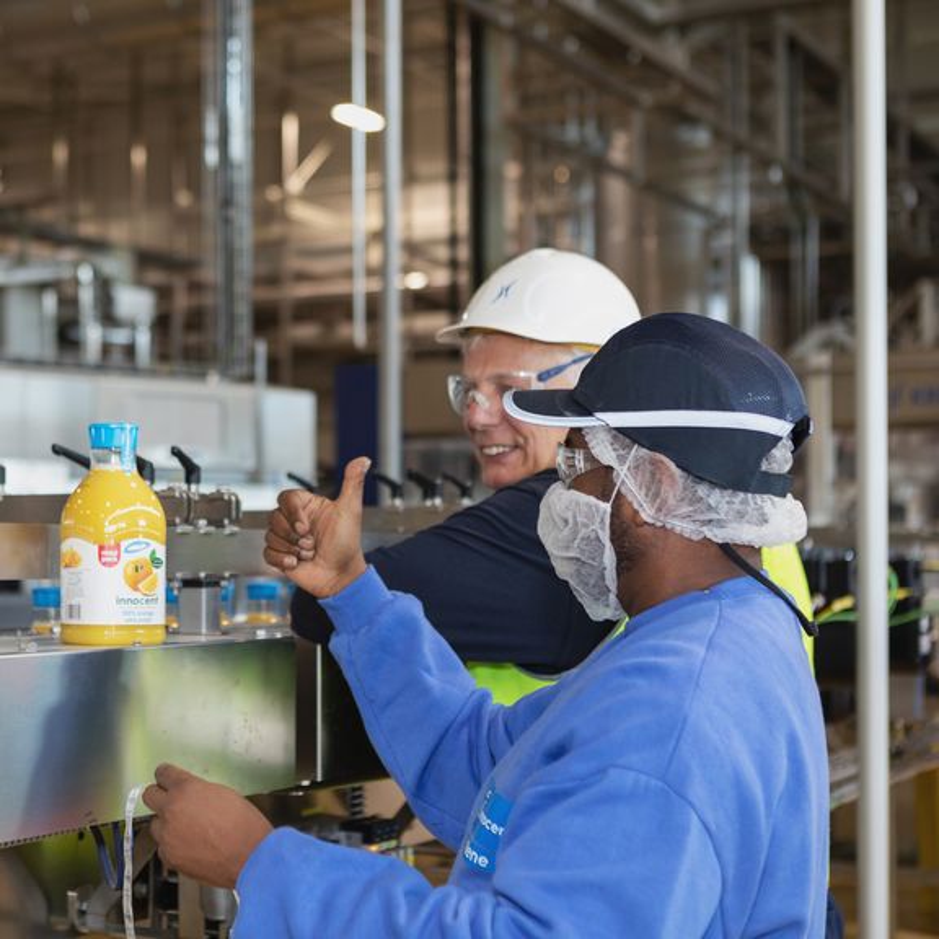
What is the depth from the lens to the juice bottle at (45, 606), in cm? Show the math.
Edge pixels: (45, 582), (45, 637)
Real size parallel to the image plane ~ 6.7 cm
Apparent size = 637 - 582 = 55 px
Focal length ~ 1510 px
Depth = focal length * real size / apparent size = 1510 * 6.7 / 55 = 183.9 cm
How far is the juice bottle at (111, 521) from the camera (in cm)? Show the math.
Edge pixels: (113, 422), (111, 646)
Real size parallel to the image plane ~ 23.5 cm
Apparent size = sqrt((113 - 111)**2 + (646 - 422)**2) = 224 px
Depth = focal length * real size / apparent size = 1510 * 23.5 / 224 = 158.4 cm
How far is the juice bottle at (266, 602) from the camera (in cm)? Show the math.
Edge pixels: (263, 578), (263, 625)
Real size parallel to the image plane ~ 6.5 cm
Apparent size = 625 - 578 = 47 px
Depth = focal length * real size / apparent size = 1510 * 6.5 / 47 = 208.8 cm
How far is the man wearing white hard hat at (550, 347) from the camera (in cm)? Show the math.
Edge pixels: (609, 268), (482, 484)
Real size parallel to the image plane ~ 35.6 cm
Apparent size = sqrt((609 - 482)**2 + (484 - 268)**2) = 251 px
Depth = focal length * real size / apparent size = 1510 * 35.6 / 251 = 214.2 cm
